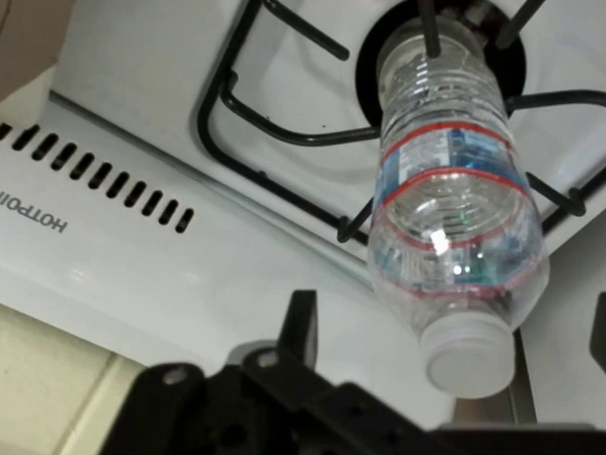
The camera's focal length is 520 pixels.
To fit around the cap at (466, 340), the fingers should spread 2.6 centimetres.
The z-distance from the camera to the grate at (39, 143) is 29.6 centimetres.
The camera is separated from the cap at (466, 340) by 14.8 centimetres.
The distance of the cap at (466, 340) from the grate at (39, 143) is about 27.4 centimetres.
